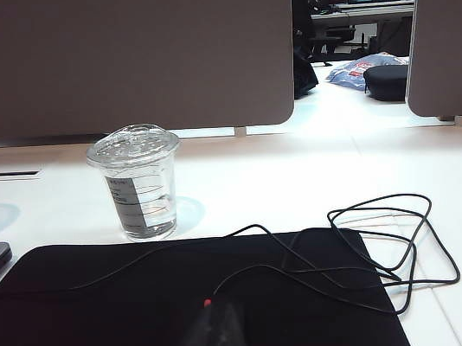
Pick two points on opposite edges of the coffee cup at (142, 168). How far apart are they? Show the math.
Actual size ≈ 13.0 cm
Endpoints: (121, 128), (174, 227)
Size in the image = √((174 - 121)² + (227 - 128)²) = 112 px
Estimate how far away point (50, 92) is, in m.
0.72
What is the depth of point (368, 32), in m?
5.10
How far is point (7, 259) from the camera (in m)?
0.42
